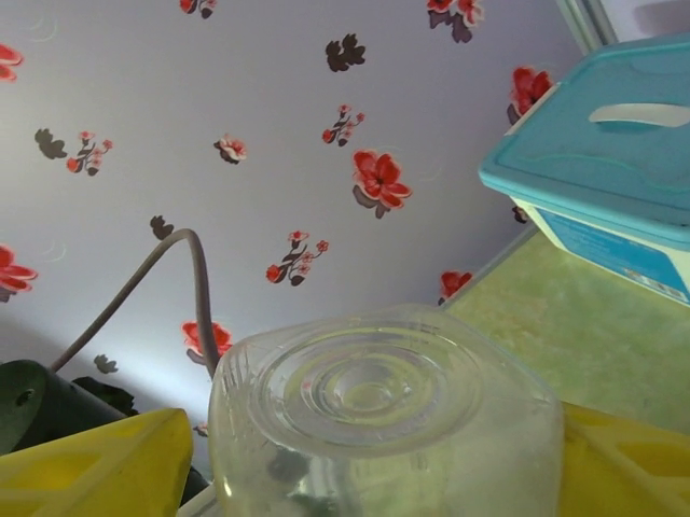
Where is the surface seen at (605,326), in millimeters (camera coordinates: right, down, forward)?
(308, 81, 497)

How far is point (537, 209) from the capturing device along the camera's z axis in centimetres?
53.7

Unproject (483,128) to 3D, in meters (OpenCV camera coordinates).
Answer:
(0.217, -0.210, 0.671)

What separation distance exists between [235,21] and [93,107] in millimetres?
220

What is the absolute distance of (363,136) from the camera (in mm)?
639

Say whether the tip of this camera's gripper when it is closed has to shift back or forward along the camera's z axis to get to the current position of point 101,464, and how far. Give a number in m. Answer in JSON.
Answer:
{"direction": "back", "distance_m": 0.026}

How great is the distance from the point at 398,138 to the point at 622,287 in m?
0.369

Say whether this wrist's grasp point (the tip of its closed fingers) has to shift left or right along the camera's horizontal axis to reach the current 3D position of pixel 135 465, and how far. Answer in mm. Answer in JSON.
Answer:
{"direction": "left", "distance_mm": 38}

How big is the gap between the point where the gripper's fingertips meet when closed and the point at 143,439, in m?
0.043

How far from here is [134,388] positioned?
738mm

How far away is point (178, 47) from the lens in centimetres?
54.3

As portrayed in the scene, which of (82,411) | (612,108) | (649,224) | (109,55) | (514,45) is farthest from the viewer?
(514,45)

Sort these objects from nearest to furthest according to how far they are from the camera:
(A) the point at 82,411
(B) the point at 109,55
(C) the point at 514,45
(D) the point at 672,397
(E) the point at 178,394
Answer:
(A) the point at 82,411 → (D) the point at 672,397 → (B) the point at 109,55 → (C) the point at 514,45 → (E) the point at 178,394

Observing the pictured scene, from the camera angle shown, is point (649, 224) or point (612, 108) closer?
point (649, 224)

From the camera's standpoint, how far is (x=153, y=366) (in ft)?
2.391

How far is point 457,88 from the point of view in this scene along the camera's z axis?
25.07 inches

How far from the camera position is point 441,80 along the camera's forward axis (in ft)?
2.057

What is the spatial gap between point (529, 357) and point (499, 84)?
411 millimetres

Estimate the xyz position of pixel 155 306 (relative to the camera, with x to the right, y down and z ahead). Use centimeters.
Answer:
(-31.5, 7.7, 68.5)

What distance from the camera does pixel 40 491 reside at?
6.3cm

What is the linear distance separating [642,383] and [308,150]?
1.672 feet

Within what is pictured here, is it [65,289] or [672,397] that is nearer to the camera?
[672,397]

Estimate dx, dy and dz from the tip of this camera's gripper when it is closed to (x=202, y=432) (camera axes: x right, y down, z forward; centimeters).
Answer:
(-28.4, 29.9, 71.6)

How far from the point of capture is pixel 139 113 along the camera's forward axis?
0.564m

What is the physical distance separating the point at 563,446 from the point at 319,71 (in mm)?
600

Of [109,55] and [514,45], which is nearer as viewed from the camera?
[109,55]

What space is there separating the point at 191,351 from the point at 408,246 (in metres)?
0.421
